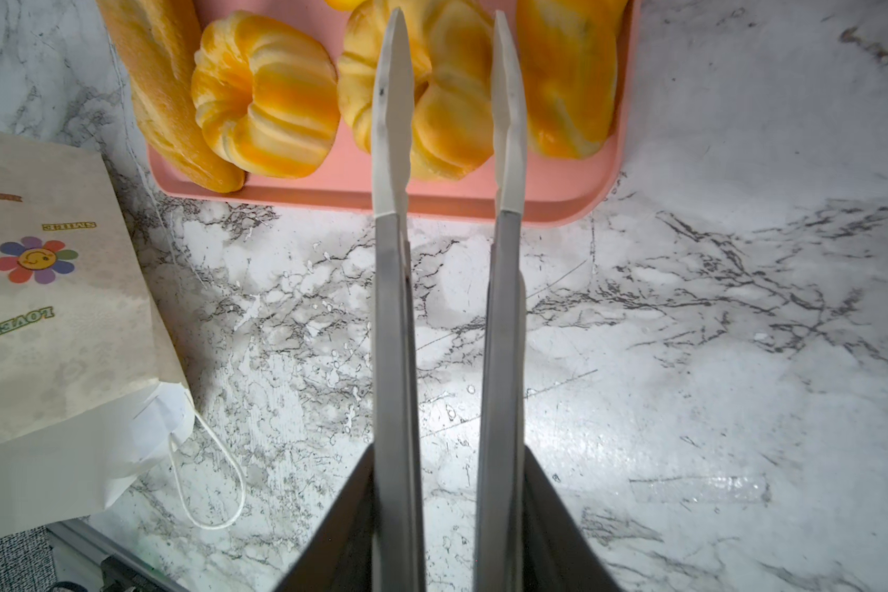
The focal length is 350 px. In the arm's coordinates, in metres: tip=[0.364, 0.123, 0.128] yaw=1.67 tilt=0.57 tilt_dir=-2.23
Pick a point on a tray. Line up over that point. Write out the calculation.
Tray: at (453, 201)
Where the gripper would land: (447, 466)
Gap right in the image ≈ -0.047 m
Gap up in the image ≈ 0.075 m
Image right, in the arm's axes = (cos(yaw), sin(yaw)) = (cos(1.67), sin(1.67)) = (-0.099, 0.995)
Image up, in the arm's axes = (-sin(yaw), cos(yaw)) = (-0.995, -0.099)
Move = gap right * image right + gap up * image up = -0.047 * (-0.099, 0.995) + 0.075 * (-0.995, -0.099) = (-0.070, -0.054) m
Target = tip + move = (0.364, 0.123) + (-0.070, -0.054) = (0.294, 0.069) m
Length of the move = sqrt((-0.070)^2 + (-0.054)^2) = 0.088 m
Lined up already (within 0.02 m)? 0.088 >= 0.02, so no
